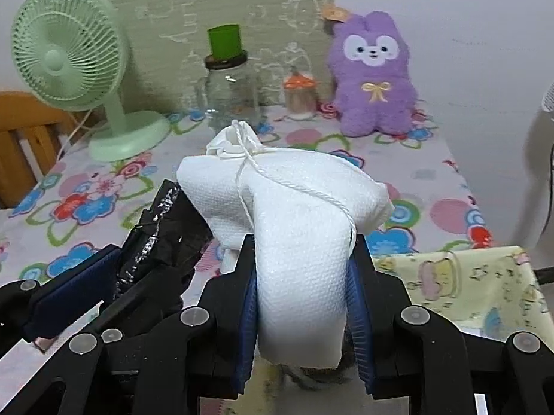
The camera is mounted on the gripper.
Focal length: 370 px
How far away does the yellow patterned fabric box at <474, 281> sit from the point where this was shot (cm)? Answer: 23.8 cm.
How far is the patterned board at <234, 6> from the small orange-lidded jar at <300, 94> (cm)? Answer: 20.5 cm.
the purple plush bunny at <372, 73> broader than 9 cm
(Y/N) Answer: Y.
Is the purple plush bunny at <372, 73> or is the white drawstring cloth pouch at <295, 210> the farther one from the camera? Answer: The purple plush bunny.
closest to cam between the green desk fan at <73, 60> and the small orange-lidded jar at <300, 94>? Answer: The green desk fan.
